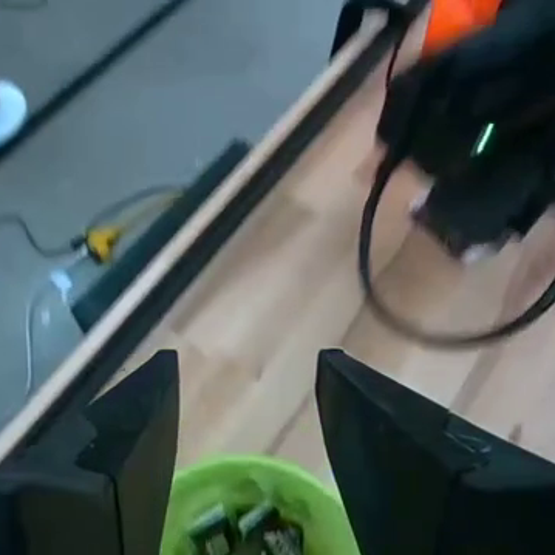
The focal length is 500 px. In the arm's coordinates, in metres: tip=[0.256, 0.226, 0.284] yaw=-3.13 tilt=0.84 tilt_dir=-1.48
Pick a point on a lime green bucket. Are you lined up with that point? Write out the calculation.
Lime green bucket: pixel (232, 481)
Where the gripper would land if lowered vertically: (253, 483)
Error right in the picture ≈ -0.013 m
Error up in the picture ≈ 0.002 m
Picture right, in the arm's axes = (cos(yaw), sin(yaw)) = (cos(-3.13), sin(-3.13)) = (-1.000, -0.012)
Picture up, in the arm's axes = (-sin(yaw), cos(yaw)) = (0.012, -1.000)
Move = error right · picture right + error up · picture up = -0.013 · (-1.000, -0.012) + 0.002 · (0.012, -1.000) = (0.013, -0.002) m
Goal = tip + move = (0.256, 0.226) + (0.013, -0.002) = (0.269, 0.224) m
Distance to move = √(0.013² + (-0.002)²) = 0.013 m
Lined up (within 0.02 m)? 0.013 < 0.02, so yes
